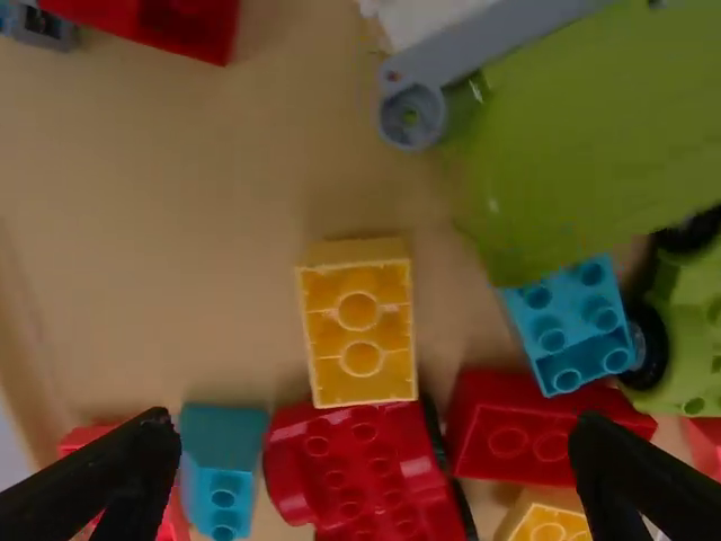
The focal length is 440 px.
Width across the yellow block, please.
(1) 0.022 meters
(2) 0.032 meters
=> 2
